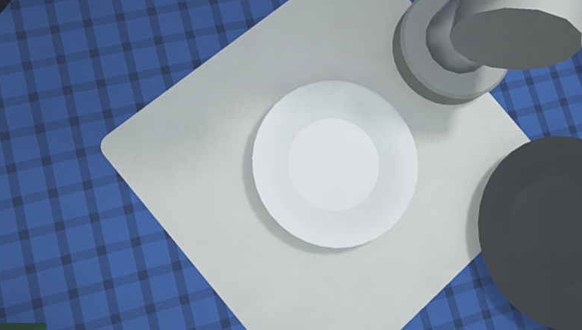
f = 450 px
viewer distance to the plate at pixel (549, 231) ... 22 inches
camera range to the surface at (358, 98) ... 21 inches
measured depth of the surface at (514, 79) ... 23 inches
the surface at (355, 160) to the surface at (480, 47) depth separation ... 4 inches
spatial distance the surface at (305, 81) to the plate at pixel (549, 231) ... 14 inches
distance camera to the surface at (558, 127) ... 23 inches
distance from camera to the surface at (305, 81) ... 21 inches
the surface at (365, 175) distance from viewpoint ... 21 inches
